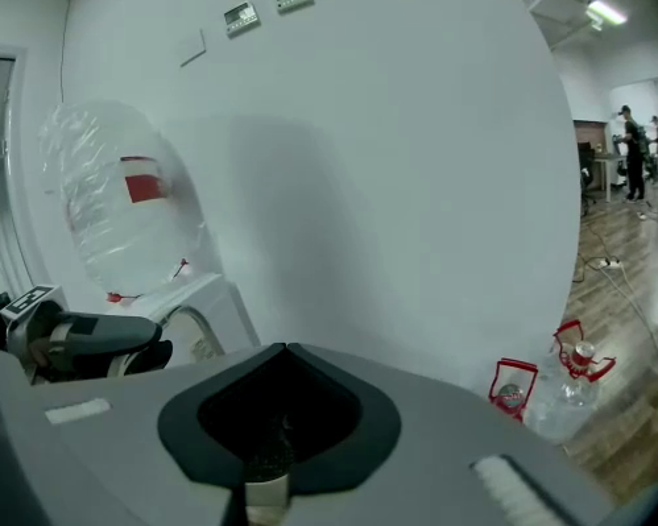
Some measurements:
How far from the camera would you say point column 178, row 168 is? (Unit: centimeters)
Measured from the camera, point column 178, row 168 is 38 cm away.
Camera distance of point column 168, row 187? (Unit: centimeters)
The distance from the camera to point column 168, row 187 is 34 cm.
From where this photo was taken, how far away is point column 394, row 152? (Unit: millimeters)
Measured from the camera, point column 394, row 152 is 353 mm away.
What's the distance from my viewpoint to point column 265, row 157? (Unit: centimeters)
Point column 265, row 157 sits 37 cm from the camera.
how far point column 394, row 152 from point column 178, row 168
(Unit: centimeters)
In the real scene, point column 394, row 152 and point column 178, row 168 are separated by 51 cm, point to point.
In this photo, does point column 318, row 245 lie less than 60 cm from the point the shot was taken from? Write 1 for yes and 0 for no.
1
